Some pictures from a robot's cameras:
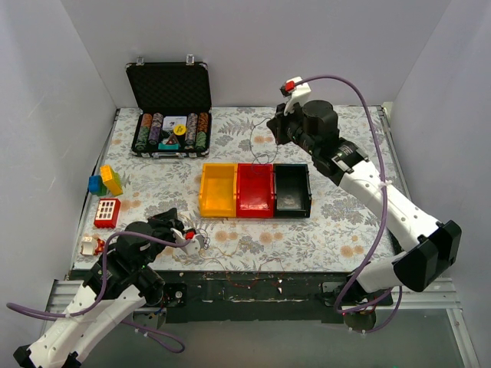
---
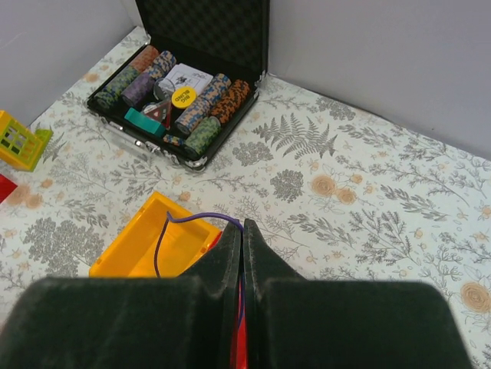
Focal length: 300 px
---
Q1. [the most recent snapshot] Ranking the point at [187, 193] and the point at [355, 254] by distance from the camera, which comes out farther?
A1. the point at [187, 193]

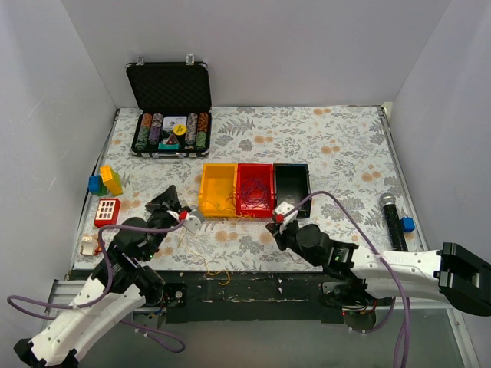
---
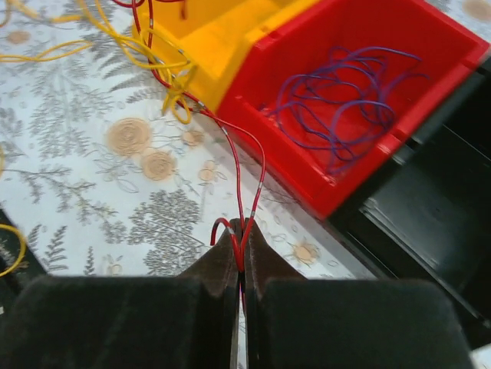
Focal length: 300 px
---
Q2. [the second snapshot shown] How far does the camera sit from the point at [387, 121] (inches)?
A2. 21.9 inches

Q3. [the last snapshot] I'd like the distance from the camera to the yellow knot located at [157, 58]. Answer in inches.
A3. 10.9 inches

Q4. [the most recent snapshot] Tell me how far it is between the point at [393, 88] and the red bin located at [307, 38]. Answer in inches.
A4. 4.2 inches

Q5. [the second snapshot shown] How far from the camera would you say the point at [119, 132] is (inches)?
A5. 20.8 inches

